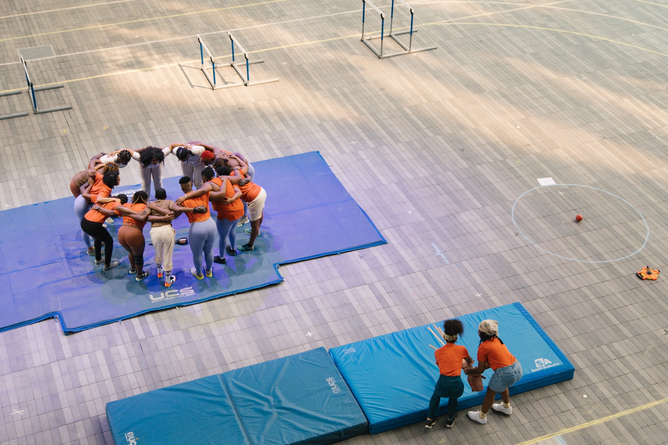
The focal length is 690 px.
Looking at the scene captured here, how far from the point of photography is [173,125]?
1246 cm

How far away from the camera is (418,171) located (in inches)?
461

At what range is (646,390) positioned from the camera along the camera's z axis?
8314 millimetres

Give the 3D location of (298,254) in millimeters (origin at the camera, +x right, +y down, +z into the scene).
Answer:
(-510, 456, 9961)

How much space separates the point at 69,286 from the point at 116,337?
3.71 ft

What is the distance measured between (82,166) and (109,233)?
2.46 metres

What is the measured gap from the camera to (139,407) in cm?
753

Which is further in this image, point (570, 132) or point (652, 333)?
point (570, 132)

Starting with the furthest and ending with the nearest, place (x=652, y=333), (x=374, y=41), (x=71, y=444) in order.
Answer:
(x=374, y=41)
(x=652, y=333)
(x=71, y=444)

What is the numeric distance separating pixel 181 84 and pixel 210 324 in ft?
20.8

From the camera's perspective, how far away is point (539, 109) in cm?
1338

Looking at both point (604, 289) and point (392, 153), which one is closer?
point (604, 289)

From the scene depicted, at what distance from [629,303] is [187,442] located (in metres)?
6.12

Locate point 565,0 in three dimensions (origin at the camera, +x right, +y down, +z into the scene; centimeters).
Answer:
(571, -548, 1708)

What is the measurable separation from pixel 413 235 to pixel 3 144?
283 inches

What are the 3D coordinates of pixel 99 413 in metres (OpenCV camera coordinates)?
(-2.64, 2.15, 7.80)

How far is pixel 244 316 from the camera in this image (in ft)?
29.7

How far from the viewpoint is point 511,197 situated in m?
11.2

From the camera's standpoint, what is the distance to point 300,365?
8.11m

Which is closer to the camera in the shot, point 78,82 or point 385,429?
point 385,429

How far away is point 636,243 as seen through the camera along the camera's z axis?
10.4 metres

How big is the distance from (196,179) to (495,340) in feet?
17.2

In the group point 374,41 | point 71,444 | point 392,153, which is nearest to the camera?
point 71,444
